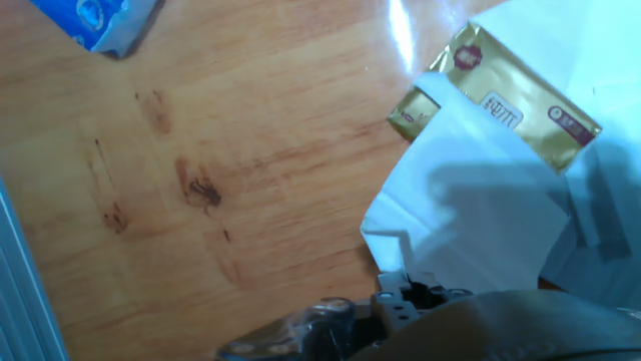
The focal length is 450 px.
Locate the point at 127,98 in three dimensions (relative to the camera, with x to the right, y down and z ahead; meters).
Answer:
(-0.190, -0.081, 0.433)

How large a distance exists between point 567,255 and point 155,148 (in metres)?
0.378

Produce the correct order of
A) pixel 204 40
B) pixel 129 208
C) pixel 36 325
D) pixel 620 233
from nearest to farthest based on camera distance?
pixel 620 233
pixel 204 40
pixel 129 208
pixel 36 325

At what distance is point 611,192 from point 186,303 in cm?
39.5

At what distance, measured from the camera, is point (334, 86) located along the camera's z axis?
0.390m

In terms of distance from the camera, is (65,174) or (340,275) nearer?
(340,275)

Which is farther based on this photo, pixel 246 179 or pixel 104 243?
pixel 104 243

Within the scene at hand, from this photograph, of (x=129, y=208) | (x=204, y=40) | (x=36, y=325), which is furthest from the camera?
(x=36, y=325)

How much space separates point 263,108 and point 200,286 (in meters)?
0.190

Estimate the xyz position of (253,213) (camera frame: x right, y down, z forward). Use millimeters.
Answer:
(-69, 28, 429)

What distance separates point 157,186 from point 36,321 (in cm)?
22.4

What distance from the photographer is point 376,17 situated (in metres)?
0.373

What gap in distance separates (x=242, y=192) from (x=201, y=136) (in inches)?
2.52

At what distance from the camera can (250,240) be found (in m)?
0.435

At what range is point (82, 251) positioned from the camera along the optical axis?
1.568 ft

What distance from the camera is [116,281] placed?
0.476 metres

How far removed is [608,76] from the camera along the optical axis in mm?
340

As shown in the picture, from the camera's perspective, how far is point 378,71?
380 millimetres

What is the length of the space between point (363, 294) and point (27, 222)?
364 mm

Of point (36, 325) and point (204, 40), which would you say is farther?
point (36, 325)

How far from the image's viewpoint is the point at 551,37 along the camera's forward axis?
345 millimetres

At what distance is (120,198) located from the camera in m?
0.456

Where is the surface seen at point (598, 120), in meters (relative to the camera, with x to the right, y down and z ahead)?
(0.204, -0.047, 0.343)
